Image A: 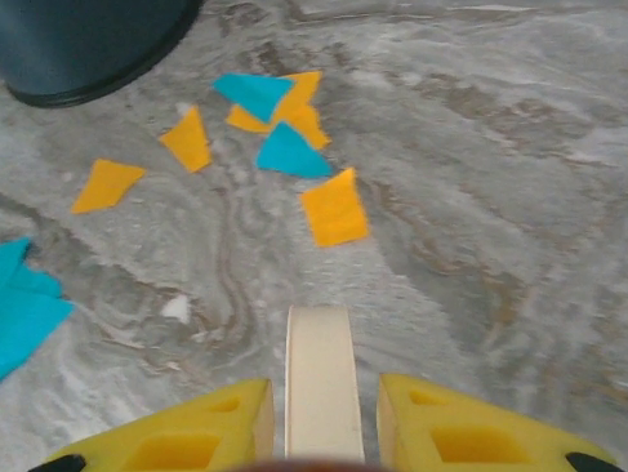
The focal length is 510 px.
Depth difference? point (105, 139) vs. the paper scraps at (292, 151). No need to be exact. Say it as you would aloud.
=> Sixty-five millimetres
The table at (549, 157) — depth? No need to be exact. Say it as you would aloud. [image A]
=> Three hundred nine millimetres
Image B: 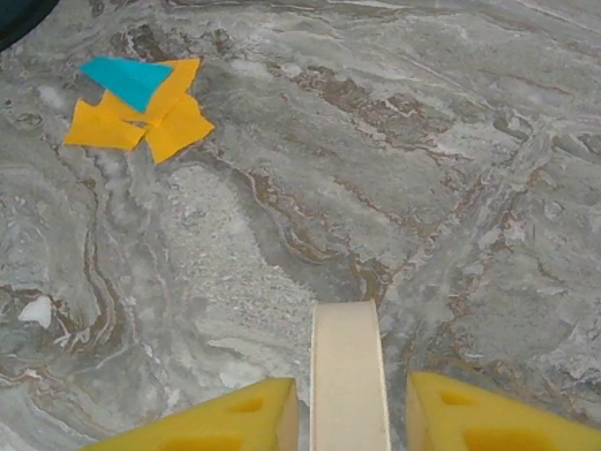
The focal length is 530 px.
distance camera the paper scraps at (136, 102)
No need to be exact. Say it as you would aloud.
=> Four hundred millimetres
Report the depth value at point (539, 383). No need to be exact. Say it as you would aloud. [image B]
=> Two hundred sixty-three millimetres
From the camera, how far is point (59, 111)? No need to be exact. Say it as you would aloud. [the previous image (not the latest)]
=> Four hundred seventy-one millimetres
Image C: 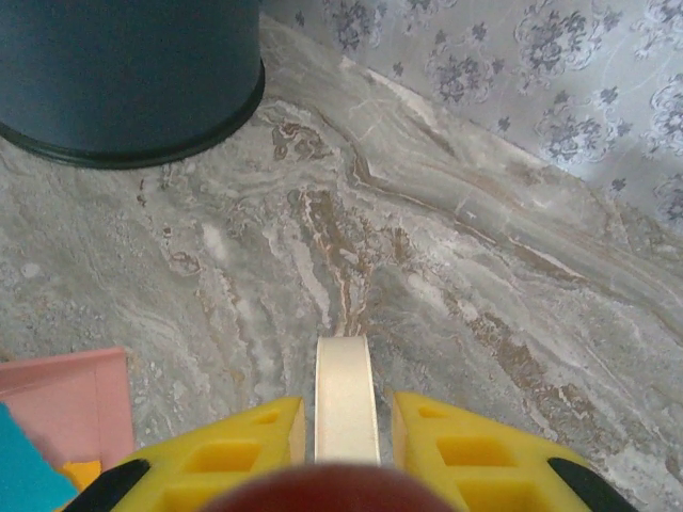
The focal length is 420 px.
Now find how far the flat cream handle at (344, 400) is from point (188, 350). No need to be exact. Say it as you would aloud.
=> One hundred ninety-two millimetres
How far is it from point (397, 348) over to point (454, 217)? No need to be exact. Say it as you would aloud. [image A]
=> Eighty-eight millimetres
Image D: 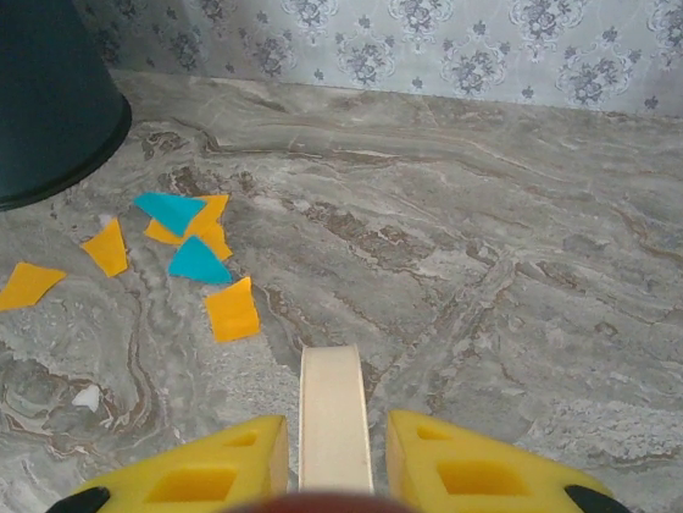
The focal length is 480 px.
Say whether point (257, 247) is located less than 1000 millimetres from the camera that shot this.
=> Yep
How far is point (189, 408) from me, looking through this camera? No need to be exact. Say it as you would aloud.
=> Three hundred twenty-nine millimetres
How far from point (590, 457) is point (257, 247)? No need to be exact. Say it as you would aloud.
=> Two hundred eighty-nine millimetres
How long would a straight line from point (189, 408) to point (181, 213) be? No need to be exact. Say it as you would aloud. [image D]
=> One hundred ninety-six millimetres
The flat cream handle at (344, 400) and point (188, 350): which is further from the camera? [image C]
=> Point (188, 350)
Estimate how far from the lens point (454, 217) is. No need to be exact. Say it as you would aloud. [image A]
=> Three hundred seven millimetres
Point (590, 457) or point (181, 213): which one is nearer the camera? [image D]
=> Point (590, 457)
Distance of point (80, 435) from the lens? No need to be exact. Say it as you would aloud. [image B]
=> Two hundred ninety millimetres
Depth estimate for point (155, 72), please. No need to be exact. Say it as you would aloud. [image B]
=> Four hundred fourteen millimetres
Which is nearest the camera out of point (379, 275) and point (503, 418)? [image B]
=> Point (503, 418)
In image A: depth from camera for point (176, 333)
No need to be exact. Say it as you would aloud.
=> Three hundred twenty millimetres
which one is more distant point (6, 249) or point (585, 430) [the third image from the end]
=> Point (6, 249)
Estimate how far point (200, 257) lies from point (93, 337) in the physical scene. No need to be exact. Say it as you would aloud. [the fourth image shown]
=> One hundred six millimetres
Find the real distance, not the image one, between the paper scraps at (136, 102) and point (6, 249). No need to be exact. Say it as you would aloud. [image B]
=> One hundred thirty-four millimetres
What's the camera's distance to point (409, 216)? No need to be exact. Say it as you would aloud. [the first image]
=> Three hundred sixteen millimetres
